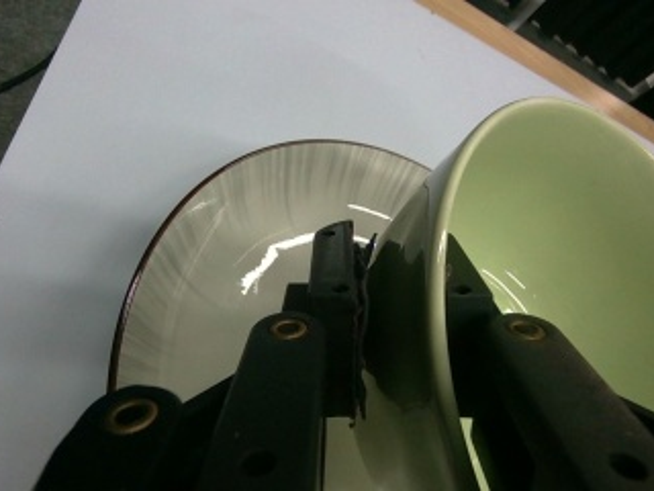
Depth to the bowl at 581,266, please. Roughly is fine. Answer in a sentence. The distance between the lens and the bowl at 581,266 is 7 in.
Which has the larger depth value, the surface at 413,301 or the plate at 254,256? Answer in a sentence. Comparing how far the surface at 413,301 and the plate at 254,256 are from the camera, the farther is the plate at 254,256.
How far away from the viewer does the surface at 244,39 sit? Roughly is fine. Answer in a sentence. The camera depth at the surface at 244,39 is 9 in.
Find the depth of the surface at 164,39. Roughly is fine. Answer in a sentence. Along the camera's viewing axis, the surface at 164,39 is 8 in out.
Please report the distance between the lens and the surface at 184,60. Roughly is fine. Answer in a sentence. The camera depth at the surface at 184,60 is 8 in.
